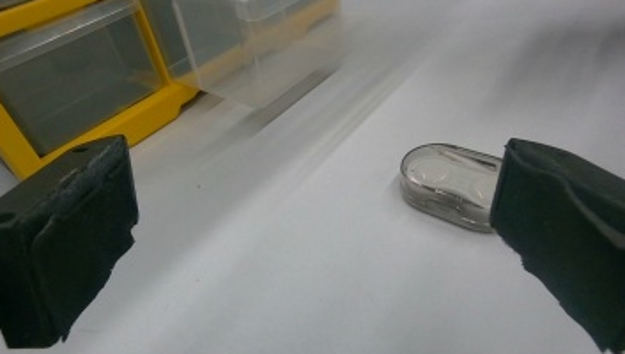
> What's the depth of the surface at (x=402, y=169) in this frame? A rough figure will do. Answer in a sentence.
From where the picture was taken, the surface at (x=402, y=169) is about 9 inches away.
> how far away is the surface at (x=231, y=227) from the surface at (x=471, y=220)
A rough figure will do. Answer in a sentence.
The actual distance between the surface at (x=471, y=220) and the surface at (x=231, y=227) is close to 5 inches.
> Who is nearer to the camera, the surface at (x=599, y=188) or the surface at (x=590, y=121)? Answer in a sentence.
Of the surface at (x=599, y=188) and the surface at (x=590, y=121), the lower depth value goes to the surface at (x=599, y=188).
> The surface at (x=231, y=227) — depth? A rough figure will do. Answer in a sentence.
Relative to the camera, the surface at (x=231, y=227) sits at a depth of 9 inches.
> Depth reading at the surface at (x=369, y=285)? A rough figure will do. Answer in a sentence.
The surface at (x=369, y=285) sits 7 inches from the camera.
